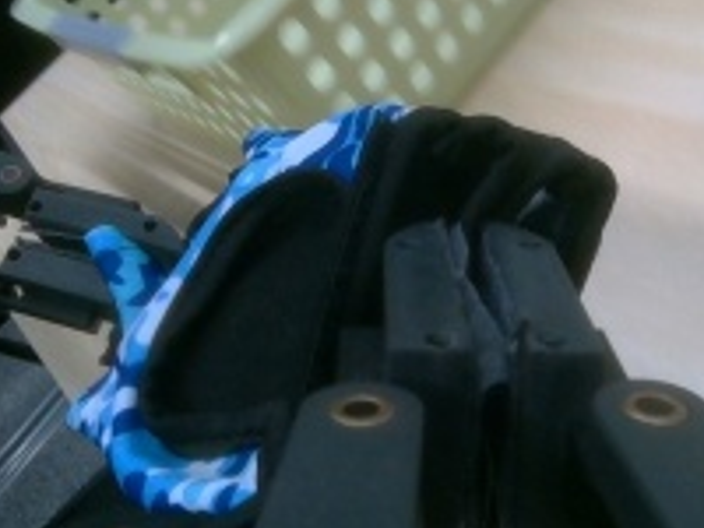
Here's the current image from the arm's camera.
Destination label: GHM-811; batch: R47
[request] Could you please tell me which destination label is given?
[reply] The destination label is GHM-811.
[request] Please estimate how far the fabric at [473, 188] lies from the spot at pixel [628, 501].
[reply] 0.056 m
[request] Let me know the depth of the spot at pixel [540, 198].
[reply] 0.110 m
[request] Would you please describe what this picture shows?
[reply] Dark gripper jaws hold a black and blue patterned fabric item above a light wood-look surface, with a pale green perforated basket behind it and another dark mechanical arm at the left.
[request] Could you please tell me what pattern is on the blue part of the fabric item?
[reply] A camouflage-like pattern
